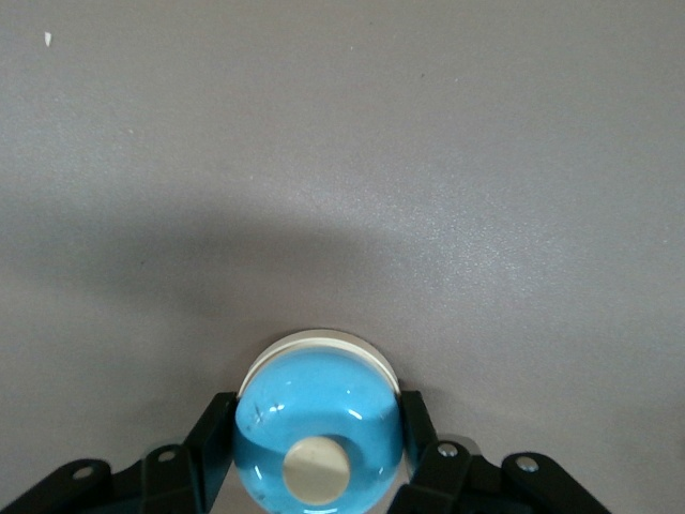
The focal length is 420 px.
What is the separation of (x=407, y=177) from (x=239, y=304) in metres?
0.08

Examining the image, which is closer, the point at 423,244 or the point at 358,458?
the point at 358,458

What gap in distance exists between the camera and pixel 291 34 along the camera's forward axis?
0.16 m

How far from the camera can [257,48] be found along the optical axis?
157 millimetres

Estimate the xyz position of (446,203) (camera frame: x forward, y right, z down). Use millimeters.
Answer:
(160, 39, -21)

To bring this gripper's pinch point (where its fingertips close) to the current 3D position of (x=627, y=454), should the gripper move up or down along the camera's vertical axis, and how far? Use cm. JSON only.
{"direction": "down", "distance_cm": 1.9}

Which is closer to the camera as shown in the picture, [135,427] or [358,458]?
[358,458]

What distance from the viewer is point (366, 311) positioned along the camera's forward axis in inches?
6.31

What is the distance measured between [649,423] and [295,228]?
0.528ft

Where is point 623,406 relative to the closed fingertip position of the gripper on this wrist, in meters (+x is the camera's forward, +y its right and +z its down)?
(0.000, 0.122, -0.001)

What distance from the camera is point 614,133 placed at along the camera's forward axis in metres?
0.16

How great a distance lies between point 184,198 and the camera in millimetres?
157

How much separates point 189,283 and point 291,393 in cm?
6.3

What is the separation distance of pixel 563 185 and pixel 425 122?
0.195 feet

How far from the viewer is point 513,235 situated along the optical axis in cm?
16.1

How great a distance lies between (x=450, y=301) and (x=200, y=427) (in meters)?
0.10

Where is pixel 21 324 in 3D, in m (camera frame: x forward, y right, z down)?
(0.157, -0.123, 0.025)

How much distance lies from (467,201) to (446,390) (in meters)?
0.07

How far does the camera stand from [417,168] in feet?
0.52

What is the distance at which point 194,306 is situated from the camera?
0.16 meters

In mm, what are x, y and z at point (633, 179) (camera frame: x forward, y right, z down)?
(162, 114, -31)

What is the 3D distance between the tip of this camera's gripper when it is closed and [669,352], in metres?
0.14

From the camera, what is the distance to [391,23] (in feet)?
0.52

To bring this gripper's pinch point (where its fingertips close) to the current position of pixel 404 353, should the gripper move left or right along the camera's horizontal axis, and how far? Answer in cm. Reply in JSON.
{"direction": "right", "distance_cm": 3.4}
